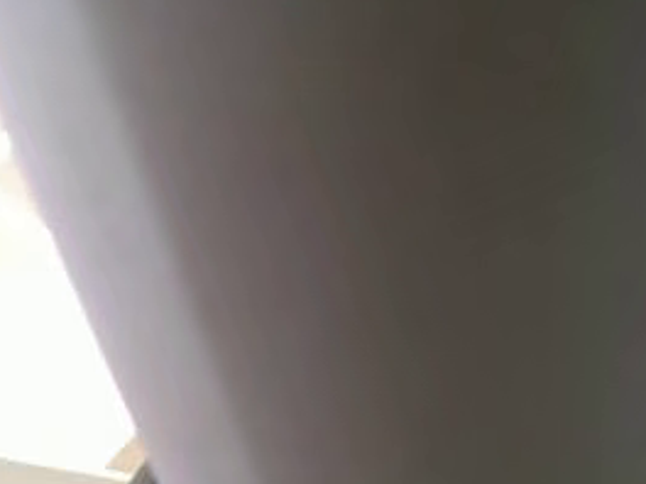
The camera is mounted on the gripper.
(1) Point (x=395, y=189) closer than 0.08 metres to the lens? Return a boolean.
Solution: true
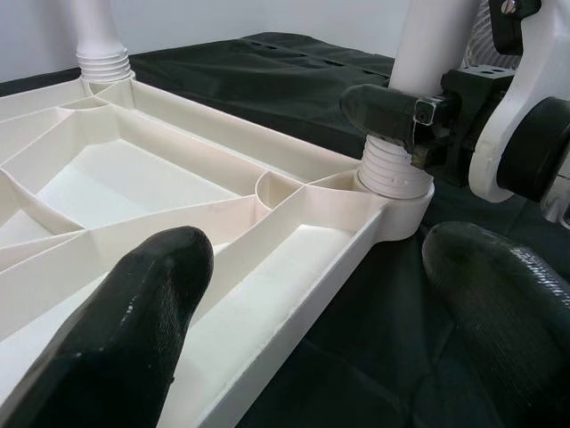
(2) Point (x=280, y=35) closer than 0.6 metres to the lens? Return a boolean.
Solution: false
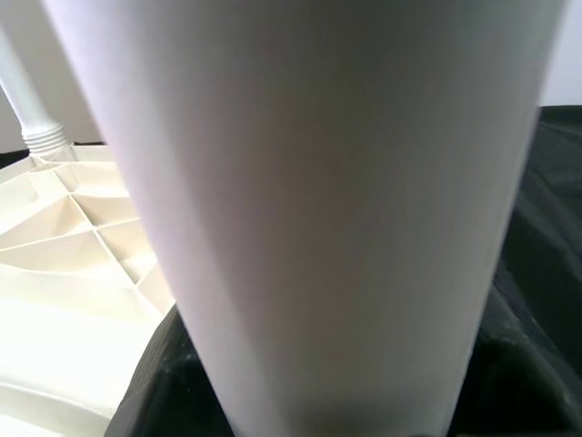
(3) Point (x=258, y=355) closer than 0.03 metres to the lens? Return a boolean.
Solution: false
